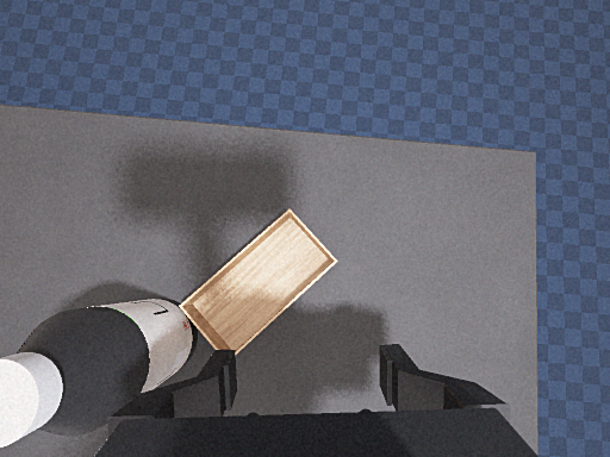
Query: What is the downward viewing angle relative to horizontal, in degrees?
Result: about 82°
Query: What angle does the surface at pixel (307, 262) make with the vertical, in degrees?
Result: about 90°
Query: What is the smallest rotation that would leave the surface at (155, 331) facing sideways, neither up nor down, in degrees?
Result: about 0°
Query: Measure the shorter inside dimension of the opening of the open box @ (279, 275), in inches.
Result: about 1.9 inches
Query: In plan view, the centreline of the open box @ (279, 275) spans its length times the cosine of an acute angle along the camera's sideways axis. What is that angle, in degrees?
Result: about 42°
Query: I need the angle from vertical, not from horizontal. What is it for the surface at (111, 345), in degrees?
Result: about 29°
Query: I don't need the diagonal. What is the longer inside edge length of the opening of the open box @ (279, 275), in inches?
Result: about 4.0 inches
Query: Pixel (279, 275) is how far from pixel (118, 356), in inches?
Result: about 5.4 inches
